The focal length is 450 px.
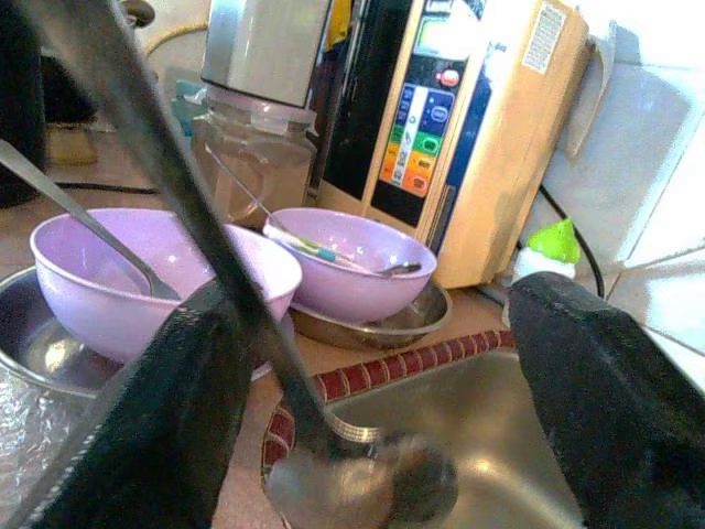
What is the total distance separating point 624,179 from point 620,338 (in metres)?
0.46

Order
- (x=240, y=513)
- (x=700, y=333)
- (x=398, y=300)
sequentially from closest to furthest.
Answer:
(x=240, y=513) → (x=398, y=300) → (x=700, y=333)

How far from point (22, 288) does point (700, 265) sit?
528 mm

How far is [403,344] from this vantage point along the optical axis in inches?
13.14

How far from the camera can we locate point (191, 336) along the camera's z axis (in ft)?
0.23

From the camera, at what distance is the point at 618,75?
1.490 feet

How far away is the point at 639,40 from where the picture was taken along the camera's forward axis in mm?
442

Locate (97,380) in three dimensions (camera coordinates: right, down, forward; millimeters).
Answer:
(-127, 61, 219)

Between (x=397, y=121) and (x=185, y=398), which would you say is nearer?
(x=185, y=398)

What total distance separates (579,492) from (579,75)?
1.547ft

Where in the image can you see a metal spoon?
(362,483)

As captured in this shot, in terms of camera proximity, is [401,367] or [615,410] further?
[401,367]

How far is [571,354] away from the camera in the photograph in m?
0.07

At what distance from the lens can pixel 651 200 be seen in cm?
43.6

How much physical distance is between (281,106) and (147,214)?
0.20m

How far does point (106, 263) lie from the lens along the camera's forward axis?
261mm

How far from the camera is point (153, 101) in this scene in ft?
0.19

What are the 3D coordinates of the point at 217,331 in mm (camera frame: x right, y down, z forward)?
(-22, 12, 73)
